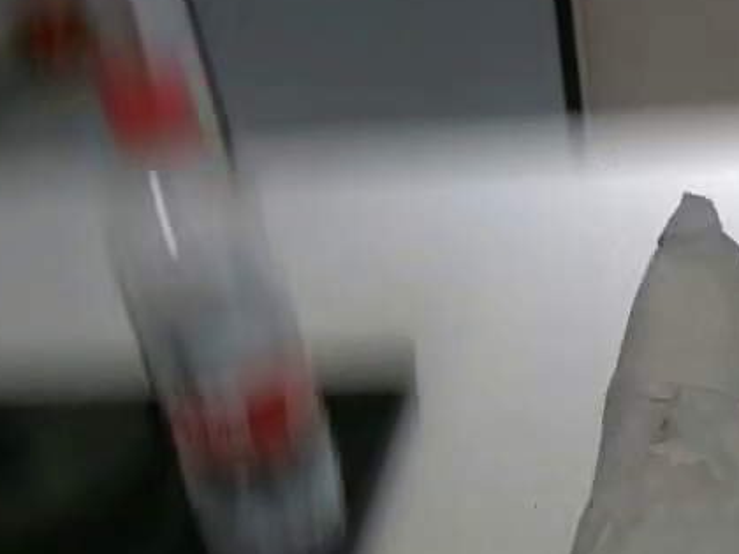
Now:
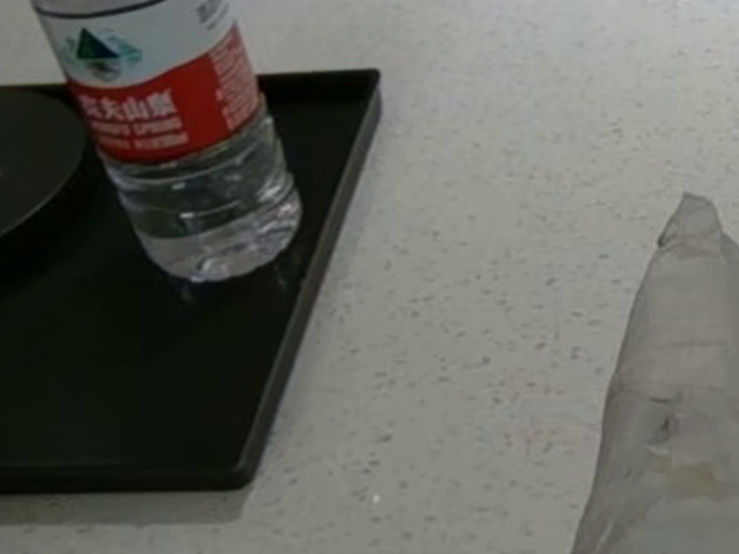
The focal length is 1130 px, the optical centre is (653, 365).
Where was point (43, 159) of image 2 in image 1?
[122, 453]
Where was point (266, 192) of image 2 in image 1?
[318, 482]
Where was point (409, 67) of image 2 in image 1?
[443, 359]
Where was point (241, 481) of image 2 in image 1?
out of view
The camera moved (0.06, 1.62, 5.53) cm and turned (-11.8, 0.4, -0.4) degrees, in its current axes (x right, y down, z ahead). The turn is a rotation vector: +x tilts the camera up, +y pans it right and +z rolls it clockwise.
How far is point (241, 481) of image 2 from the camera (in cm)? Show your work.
Match in image 1: out of view, so can't triangulate
Estimated depth ≈ 37.3 cm
